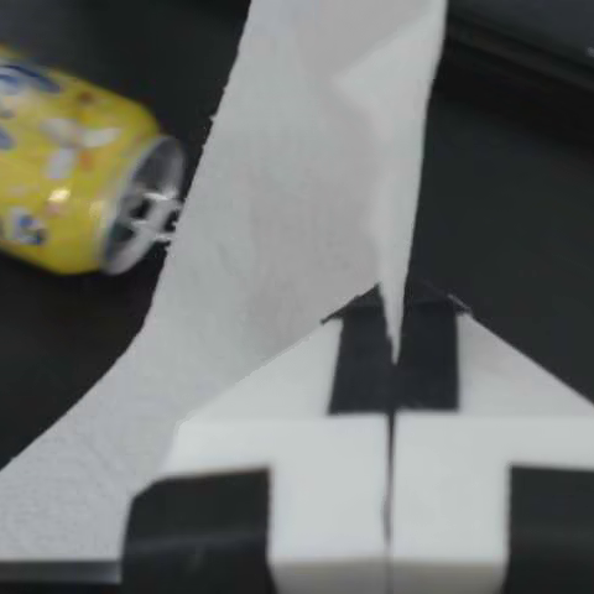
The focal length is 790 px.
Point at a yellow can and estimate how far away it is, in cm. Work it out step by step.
Location: (89, 170)
Opposite edges: (90, 84), (90, 270)
Size in pixels = 270 - 84 = 186 px
Actual size: about 6.4 cm
Depth = focal length * actual size / size in pixels = 790 * 6.4 / 186 = 27.2 cm
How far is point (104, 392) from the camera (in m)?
0.261
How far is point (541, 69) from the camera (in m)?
0.379
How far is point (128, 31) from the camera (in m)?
0.363
